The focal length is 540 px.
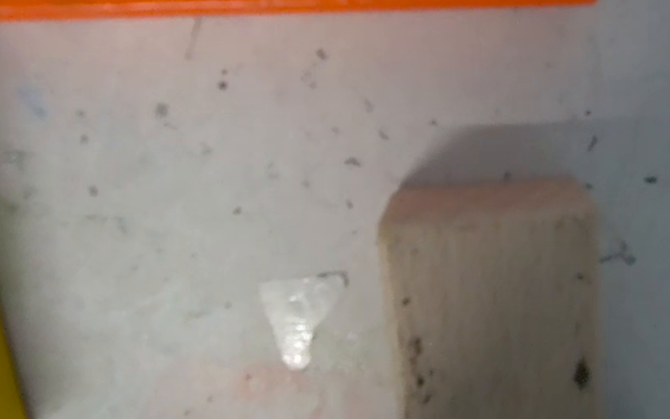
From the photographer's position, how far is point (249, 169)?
88mm

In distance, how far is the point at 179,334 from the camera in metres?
0.100

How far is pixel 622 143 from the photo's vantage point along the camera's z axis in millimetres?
71

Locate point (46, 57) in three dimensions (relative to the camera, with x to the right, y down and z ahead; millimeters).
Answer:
(-38, -20, 92)

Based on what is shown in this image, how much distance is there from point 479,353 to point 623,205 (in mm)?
30

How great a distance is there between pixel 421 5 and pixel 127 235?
0.193 ft

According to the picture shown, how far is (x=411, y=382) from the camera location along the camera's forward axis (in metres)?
0.075

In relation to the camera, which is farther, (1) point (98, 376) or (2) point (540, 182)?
(1) point (98, 376)

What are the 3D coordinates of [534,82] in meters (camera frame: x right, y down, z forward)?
(0.028, -0.017, 0.072)

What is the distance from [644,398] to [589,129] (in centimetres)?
4.5

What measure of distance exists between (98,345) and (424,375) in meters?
0.057

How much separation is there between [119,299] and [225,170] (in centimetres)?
2.7

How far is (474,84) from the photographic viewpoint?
7.5 cm

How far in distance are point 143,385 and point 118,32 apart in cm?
5.3

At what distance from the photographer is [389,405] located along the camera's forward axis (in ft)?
0.309

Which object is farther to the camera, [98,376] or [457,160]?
[98,376]

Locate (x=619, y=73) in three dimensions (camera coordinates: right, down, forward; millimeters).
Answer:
(40, -18, 68)

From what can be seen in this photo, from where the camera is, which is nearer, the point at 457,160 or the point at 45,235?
the point at 457,160

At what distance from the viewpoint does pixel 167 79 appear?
0.288 ft

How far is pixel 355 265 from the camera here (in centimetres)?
8.8

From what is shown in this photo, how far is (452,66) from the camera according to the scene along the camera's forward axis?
0.247ft
